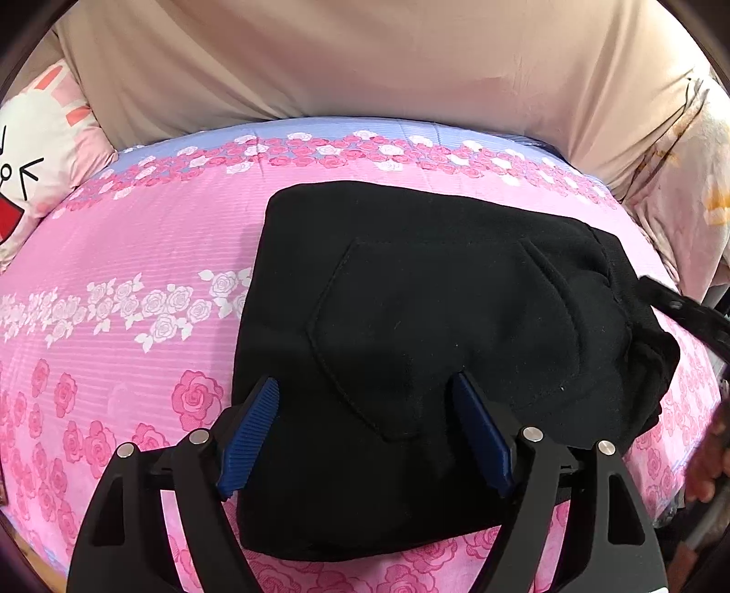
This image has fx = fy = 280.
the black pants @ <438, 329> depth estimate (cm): 13.5
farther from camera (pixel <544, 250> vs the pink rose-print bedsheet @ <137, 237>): pink rose-print bedsheet @ <137, 237>
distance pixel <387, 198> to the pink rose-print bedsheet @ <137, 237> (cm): 25.8
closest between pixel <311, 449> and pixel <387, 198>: pixel <311, 449>
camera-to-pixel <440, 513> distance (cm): 8.7
